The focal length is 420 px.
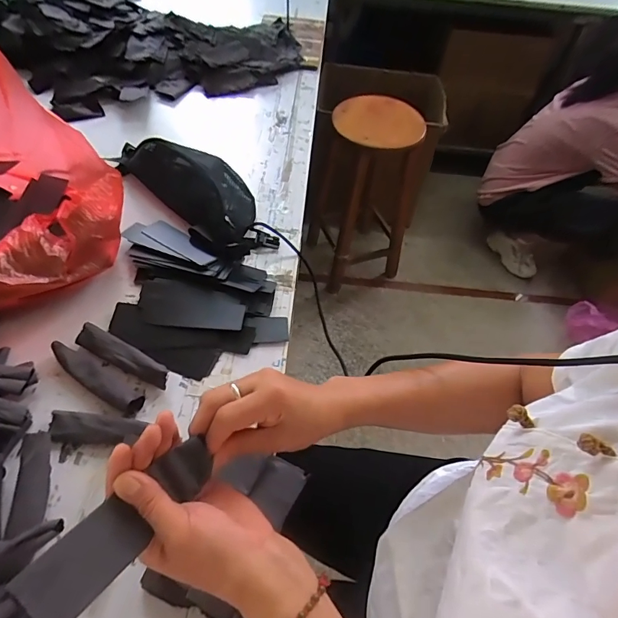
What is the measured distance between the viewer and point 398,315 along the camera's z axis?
1.632 metres

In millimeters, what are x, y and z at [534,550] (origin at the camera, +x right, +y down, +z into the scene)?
(132, 142, 247)

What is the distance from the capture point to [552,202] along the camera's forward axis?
60.70 inches

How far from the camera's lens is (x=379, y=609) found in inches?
16.32

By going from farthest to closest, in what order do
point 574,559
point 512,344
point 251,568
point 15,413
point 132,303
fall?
point 512,344 > point 132,303 > point 15,413 > point 251,568 > point 574,559

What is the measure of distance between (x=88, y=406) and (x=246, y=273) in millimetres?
293

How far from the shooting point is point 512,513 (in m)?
0.266

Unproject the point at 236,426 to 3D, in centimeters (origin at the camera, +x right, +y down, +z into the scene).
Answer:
(-5.7, 9.3, 33.1)

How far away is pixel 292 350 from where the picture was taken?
1475 mm

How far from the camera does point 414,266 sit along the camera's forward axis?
178.0 centimetres

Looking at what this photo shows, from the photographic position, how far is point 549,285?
1.725m

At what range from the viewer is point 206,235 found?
0.671 metres

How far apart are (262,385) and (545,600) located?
0.222 m

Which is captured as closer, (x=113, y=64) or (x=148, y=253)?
(x=148, y=253)

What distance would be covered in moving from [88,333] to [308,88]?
79.9cm

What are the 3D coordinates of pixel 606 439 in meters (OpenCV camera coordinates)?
(0.183, 0.080, 0.259)

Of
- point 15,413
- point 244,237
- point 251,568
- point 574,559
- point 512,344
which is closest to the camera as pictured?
point 574,559

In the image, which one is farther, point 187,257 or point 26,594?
point 187,257

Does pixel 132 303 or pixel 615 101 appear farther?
pixel 615 101

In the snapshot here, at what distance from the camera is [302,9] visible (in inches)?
50.60

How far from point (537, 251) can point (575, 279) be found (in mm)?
183

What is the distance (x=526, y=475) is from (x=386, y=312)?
136.9 centimetres

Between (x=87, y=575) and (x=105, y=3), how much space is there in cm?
123.1
